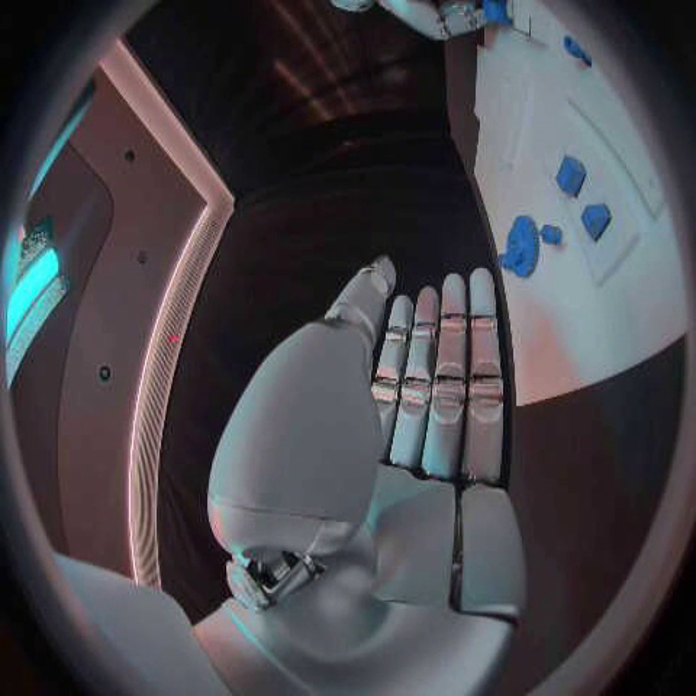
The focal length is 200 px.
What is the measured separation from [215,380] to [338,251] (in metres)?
0.783

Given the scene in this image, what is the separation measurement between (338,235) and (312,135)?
68.9 cm

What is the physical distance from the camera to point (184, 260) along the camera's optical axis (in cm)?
102.6

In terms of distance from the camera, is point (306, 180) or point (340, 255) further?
point (306, 180)

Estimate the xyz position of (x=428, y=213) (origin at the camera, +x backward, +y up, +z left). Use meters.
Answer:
(-0.646, 0.406, -0.296)

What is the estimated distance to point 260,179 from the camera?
3.843 feet

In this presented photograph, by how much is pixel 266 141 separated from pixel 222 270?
2.491 feet

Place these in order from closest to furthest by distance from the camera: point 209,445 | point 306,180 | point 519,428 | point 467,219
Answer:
point 519,428, point 467,219, point 209,445, point 306,180

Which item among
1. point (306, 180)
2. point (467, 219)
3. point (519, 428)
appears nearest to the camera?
point (519, 428)

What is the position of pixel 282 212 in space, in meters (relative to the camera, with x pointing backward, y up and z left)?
(-0.975, 0.614, 0.394)

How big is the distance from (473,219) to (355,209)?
1.586ft

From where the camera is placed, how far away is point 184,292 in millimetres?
1044

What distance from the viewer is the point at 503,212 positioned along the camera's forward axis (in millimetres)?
215

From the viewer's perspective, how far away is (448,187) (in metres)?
0.650

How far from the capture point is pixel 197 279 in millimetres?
1126

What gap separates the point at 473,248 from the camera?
0.556 metres

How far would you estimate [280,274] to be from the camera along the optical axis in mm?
829

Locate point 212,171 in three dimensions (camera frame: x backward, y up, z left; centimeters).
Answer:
(-111.1, 114.8, 113.7)

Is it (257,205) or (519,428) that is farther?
(257,205)

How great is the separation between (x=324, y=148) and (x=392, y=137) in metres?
0.412

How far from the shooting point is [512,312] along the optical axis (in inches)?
8.74

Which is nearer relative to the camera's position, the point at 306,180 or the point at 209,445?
the point at 209,445

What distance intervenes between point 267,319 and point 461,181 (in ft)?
3.159
